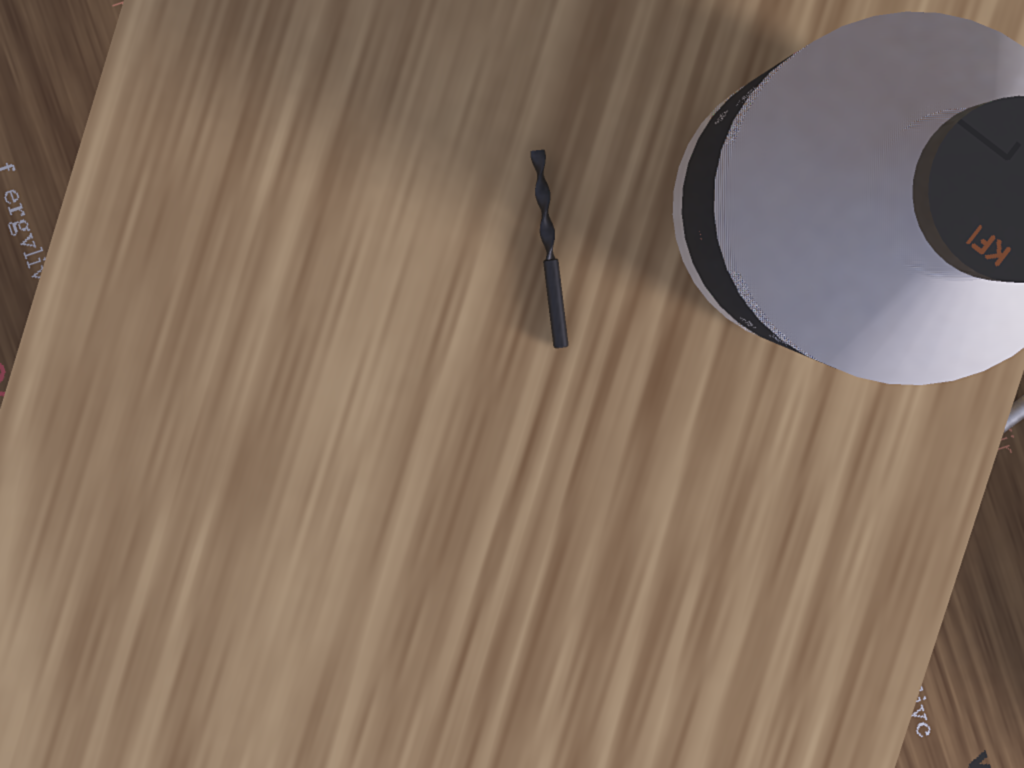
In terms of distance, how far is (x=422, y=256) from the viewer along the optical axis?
72.4cm

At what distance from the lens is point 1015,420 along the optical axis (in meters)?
1.052

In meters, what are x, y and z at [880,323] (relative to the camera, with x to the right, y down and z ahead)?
(0.072, -0.012, 0.513)

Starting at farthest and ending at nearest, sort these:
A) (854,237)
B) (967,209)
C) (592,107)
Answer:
(592,107), (854,237), (967,209)

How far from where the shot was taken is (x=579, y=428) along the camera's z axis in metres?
0.727

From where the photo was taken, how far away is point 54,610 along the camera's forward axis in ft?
2.394

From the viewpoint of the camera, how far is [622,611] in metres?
0.730

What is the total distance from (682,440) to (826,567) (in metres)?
0.053

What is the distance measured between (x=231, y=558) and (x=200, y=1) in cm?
15.3

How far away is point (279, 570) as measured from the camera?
729mm

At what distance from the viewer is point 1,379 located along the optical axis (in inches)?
41.65

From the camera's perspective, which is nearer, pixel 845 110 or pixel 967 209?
pixel 967 209

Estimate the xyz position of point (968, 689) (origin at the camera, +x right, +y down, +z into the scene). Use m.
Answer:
(0.184, 0.123, 1.065)

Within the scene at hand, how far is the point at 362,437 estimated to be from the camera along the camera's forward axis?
72.7cm

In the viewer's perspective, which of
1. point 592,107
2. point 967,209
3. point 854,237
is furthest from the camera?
point 592,107

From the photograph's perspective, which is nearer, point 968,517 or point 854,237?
point 854,237

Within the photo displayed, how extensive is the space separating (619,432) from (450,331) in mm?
54

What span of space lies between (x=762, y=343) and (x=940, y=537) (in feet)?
0.239

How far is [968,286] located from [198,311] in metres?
0.290

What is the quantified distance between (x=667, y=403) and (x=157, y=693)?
16.2 cm

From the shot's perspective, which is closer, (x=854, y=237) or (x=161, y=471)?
(x=854, y=237)

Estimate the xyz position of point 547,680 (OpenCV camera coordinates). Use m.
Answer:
(0.010, 0.082, 0.731)

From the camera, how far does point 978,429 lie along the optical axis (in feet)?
2.384
